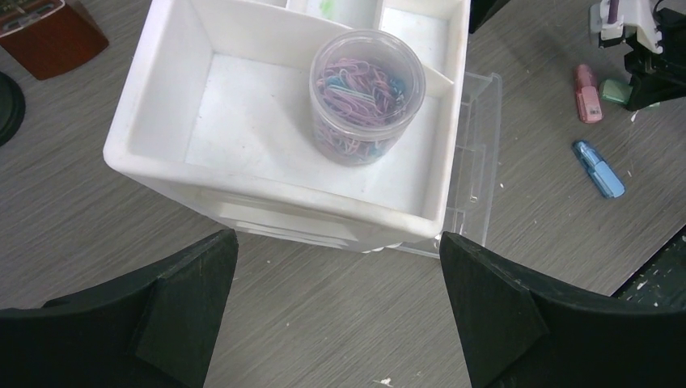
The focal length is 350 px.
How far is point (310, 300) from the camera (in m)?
0.40
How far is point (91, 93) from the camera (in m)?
0.42
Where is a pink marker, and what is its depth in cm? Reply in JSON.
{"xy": [586, 85], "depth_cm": 47.9}
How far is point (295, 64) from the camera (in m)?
0.23
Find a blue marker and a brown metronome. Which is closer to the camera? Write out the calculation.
Blue marker: at (606, 179), depth: about 45.1 cm
Brown metronome: at (53, 40), depth: about 38.6 cm
Depths: 38.6 < 45.1
Closer to the camera: brown metronome
